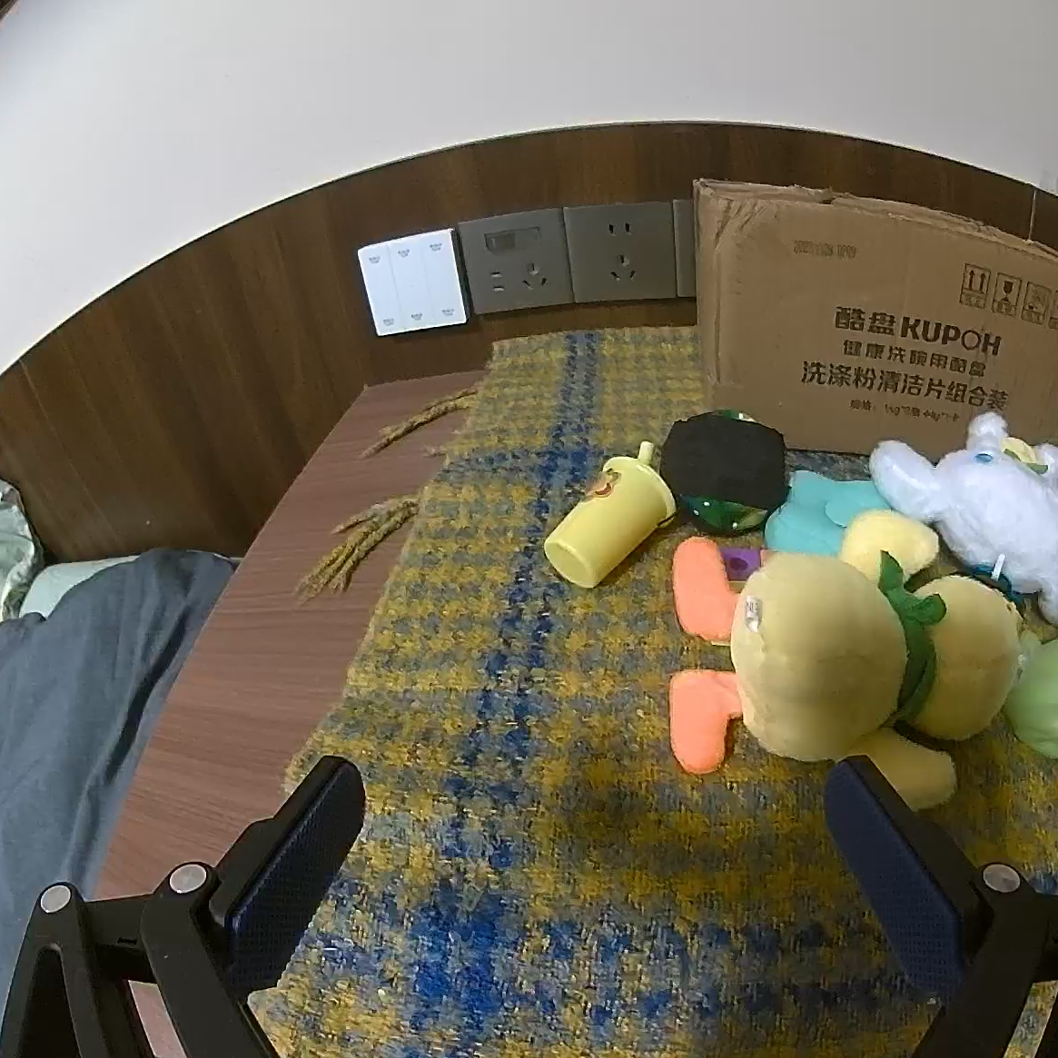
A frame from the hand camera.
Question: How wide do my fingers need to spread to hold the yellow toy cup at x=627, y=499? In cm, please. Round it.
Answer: 3 cm.

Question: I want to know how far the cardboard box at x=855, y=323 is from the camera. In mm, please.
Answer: 244 mm.

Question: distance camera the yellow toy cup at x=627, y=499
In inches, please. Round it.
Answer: 10 in.

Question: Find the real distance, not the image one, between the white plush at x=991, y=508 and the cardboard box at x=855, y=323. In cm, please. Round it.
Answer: 12 cm.

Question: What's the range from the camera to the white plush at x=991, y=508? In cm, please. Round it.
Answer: 19 cm.

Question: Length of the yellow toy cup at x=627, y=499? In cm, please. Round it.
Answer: 6 cm.

